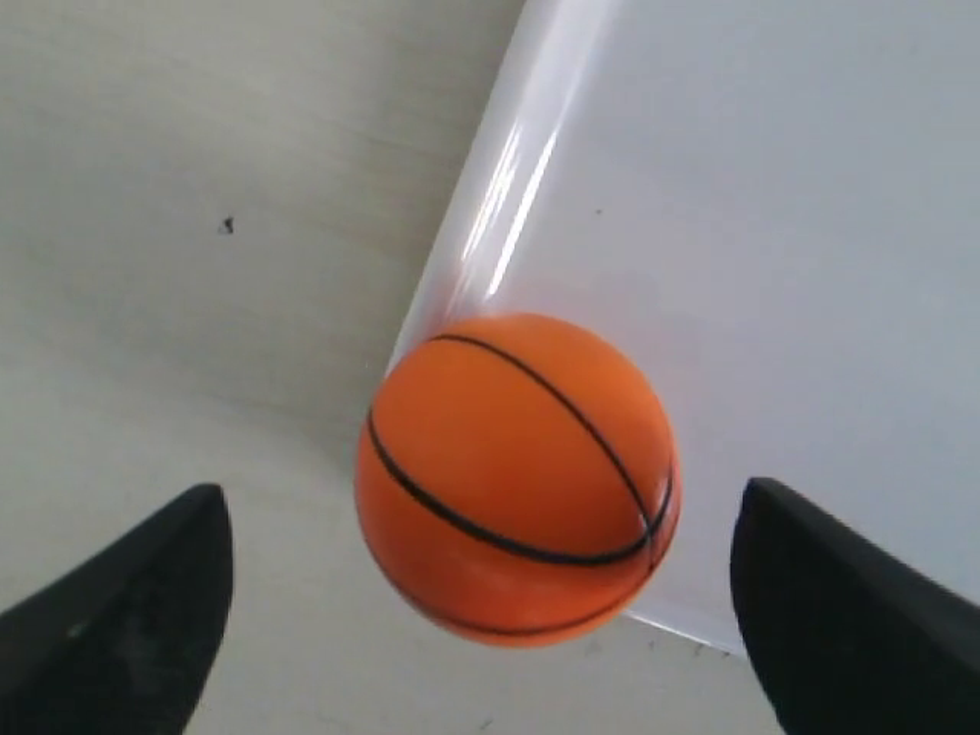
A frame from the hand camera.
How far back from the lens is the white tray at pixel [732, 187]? ~16.0 centimetres
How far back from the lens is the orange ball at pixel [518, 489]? ~11.5 centimetres
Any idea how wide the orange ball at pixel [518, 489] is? ~5.4 centimetres
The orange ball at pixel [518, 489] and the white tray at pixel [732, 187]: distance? ~8.5 centimetres
